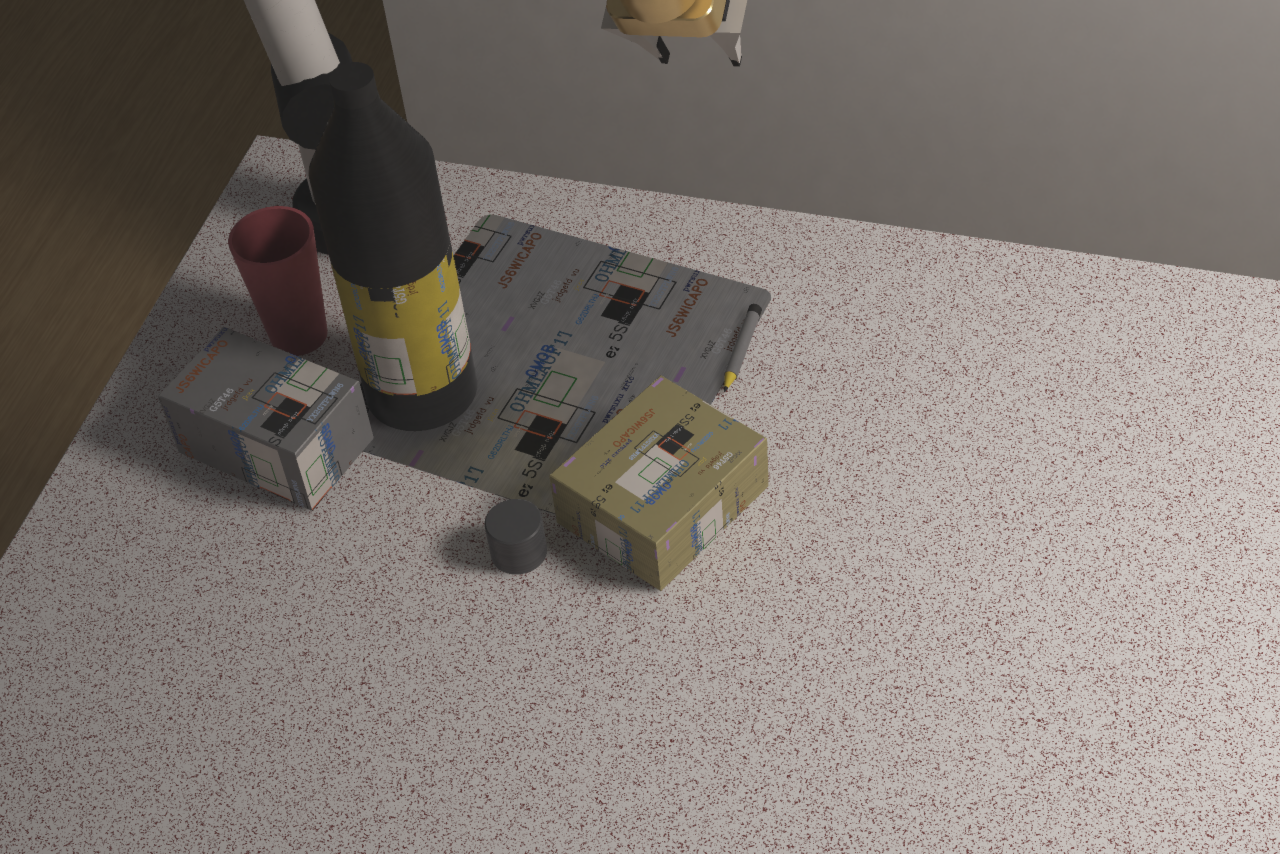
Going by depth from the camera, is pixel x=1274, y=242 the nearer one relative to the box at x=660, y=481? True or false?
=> False
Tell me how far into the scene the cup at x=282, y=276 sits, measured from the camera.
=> 1.53 m
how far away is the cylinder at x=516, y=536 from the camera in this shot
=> 1.43 m
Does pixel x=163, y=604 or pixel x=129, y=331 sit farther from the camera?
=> Pixel x=129, y=331
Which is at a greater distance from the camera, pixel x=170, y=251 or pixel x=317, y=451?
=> Pixel x=170, y=251
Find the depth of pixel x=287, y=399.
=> 1.49 m
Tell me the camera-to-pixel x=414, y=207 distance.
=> 1.39 m
